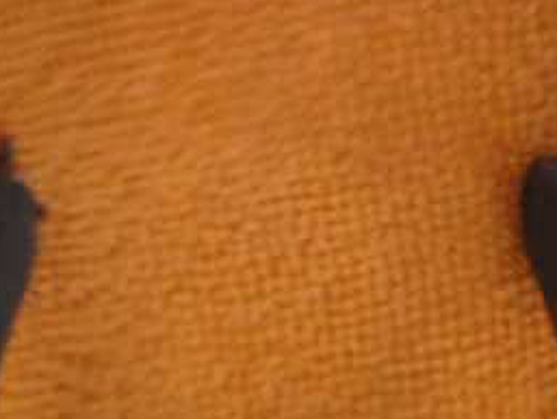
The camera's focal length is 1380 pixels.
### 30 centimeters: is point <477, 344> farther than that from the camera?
No

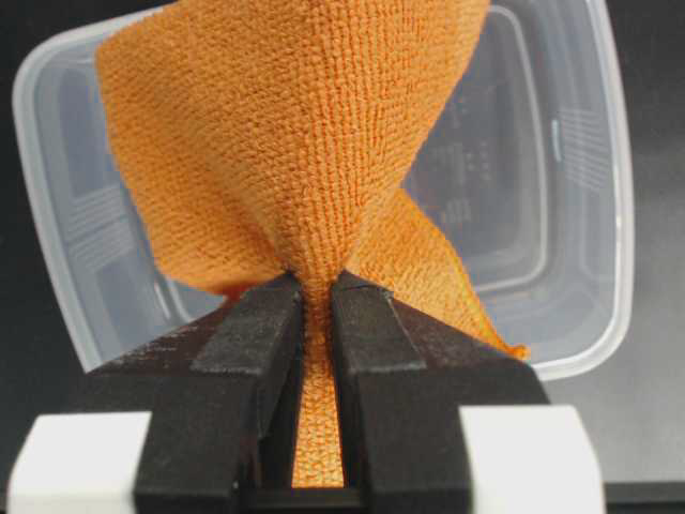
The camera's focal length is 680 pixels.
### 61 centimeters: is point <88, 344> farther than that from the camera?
No

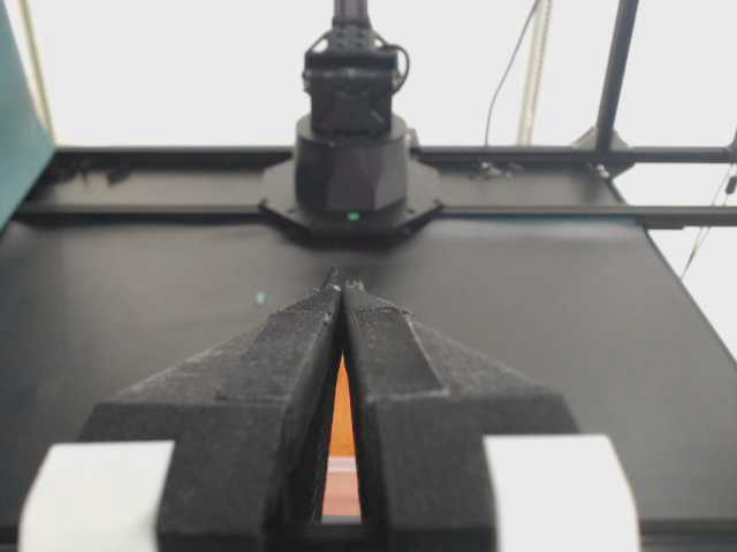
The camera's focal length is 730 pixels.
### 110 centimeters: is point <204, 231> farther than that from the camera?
No

